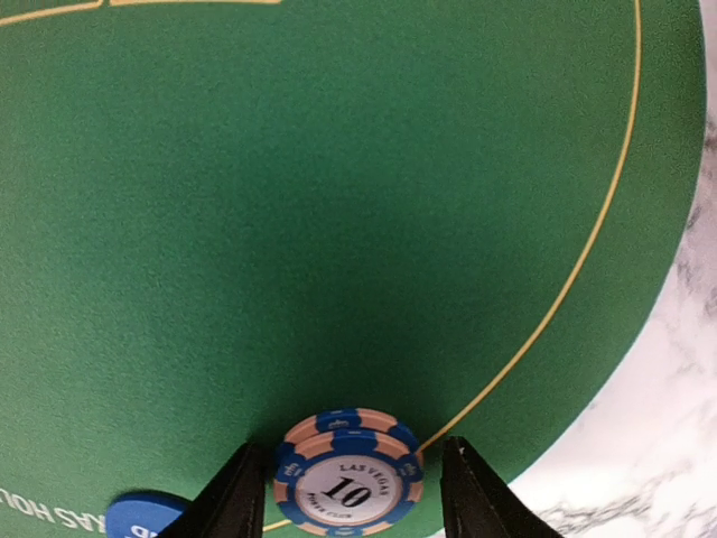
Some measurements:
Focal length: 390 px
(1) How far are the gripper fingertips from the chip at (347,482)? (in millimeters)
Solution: 8 mm
